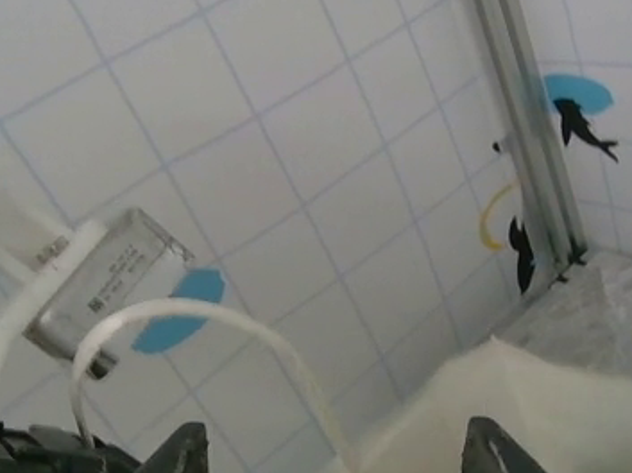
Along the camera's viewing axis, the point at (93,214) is 0.483 m out.
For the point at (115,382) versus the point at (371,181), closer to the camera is the point at (115,382).
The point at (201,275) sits 0.538 m from the camera.
